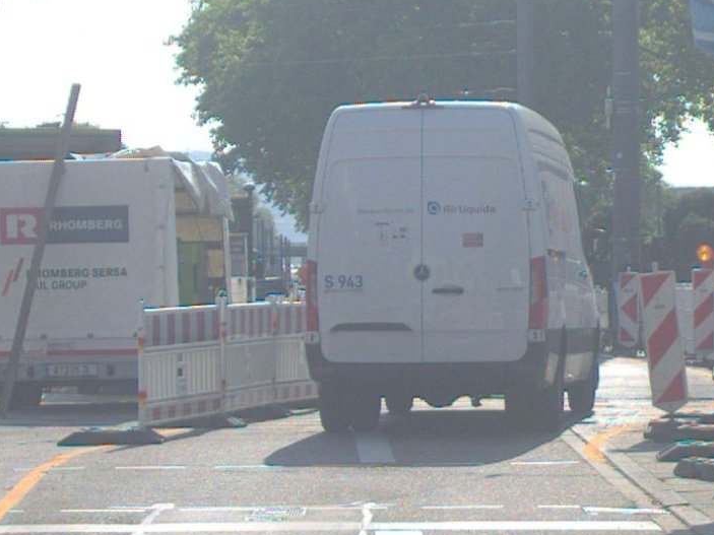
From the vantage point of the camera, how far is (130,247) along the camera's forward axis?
109ft

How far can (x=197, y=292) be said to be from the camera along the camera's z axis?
3320 cm

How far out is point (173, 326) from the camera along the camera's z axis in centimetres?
3325

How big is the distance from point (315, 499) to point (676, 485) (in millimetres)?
2487

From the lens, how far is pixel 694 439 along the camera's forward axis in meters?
25.8

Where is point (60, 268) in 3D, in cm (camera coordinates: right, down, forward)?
(-282, 1, 3312)

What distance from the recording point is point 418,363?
88.7 ft

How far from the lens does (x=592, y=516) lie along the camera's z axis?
62.6 feet

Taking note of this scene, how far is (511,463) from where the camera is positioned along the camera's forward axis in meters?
23.6

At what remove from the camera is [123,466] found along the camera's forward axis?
23534 millimetres

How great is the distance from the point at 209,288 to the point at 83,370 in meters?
1.47

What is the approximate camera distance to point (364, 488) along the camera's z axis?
2133cm

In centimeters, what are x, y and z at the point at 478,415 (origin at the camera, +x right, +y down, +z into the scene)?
(103, 125, 2952)

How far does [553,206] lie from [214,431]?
10.7 feet

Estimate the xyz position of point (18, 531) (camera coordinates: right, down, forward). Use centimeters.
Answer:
(-179, 139, 1843)
